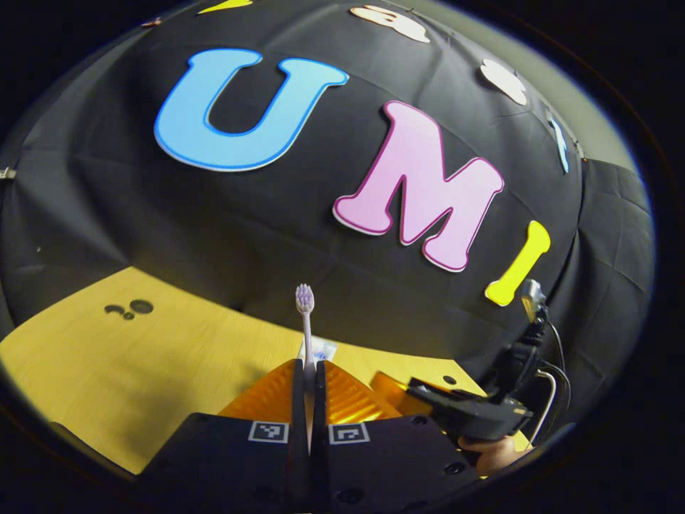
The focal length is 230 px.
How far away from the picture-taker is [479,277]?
20.51 inches

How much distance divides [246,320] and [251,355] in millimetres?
131

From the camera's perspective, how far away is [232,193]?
13.68 inches

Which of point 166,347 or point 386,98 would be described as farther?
point 386,98

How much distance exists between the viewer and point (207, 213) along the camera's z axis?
1.165ft

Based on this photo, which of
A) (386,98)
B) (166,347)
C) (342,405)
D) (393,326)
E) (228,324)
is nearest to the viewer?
(342,405)

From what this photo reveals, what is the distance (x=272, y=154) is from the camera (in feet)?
1.082

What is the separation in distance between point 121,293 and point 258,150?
0.445 m

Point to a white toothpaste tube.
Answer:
(320, 350)

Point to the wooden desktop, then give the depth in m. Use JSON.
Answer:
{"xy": [142, 371], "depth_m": 0.196}

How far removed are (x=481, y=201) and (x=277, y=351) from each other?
0.583 m

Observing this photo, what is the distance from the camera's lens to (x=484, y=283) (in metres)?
0.534

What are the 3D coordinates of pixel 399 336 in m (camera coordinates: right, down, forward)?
(0.159, 0.241, 0.573)

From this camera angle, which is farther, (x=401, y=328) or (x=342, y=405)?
(x=401, y=328)

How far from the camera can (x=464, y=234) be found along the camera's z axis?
45.9 centimetres

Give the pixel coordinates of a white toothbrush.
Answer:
(306, 325)

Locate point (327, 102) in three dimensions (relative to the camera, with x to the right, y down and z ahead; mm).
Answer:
(-13, -304, 312)

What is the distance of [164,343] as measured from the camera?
28.0cm

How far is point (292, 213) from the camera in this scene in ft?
1.263

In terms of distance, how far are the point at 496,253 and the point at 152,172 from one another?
2.623ft
